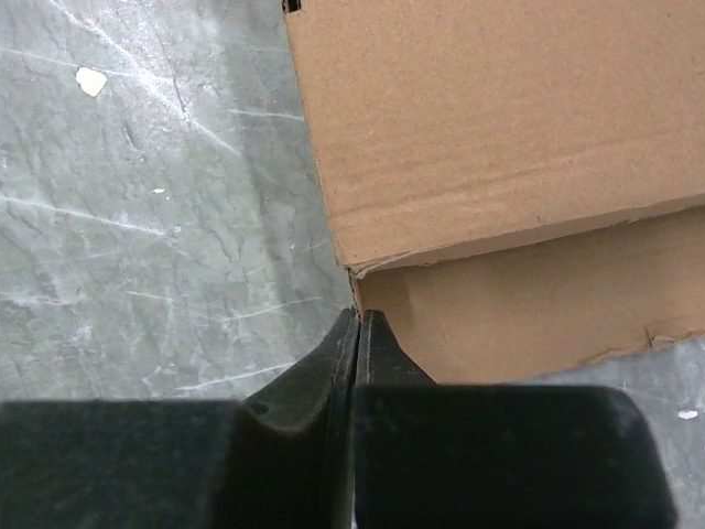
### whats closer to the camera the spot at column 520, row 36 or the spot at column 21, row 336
The spot at column 520, row 36

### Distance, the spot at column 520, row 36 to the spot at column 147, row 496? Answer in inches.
Roughly 4.7 inches

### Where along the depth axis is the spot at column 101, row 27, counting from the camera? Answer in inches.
Roughly 6.7 inches

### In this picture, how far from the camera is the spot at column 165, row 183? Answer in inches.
Roughly 7.0 inches

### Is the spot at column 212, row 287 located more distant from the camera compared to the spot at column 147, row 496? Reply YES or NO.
YES

